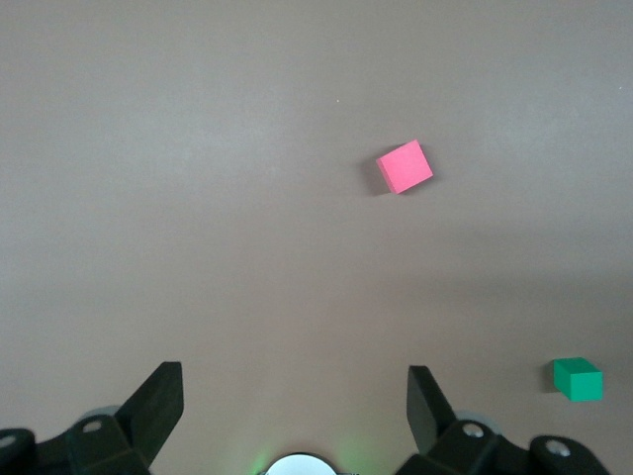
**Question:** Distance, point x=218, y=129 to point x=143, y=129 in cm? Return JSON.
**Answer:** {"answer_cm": 12.6}

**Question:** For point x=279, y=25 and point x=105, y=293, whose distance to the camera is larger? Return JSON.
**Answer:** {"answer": "point x=105, y=293"}

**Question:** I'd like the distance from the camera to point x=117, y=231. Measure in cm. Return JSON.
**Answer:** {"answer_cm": 66.6}

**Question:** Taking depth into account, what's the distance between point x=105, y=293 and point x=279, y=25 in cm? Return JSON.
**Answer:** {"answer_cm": 54.7}

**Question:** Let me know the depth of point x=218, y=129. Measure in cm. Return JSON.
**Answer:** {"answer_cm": 62.7}

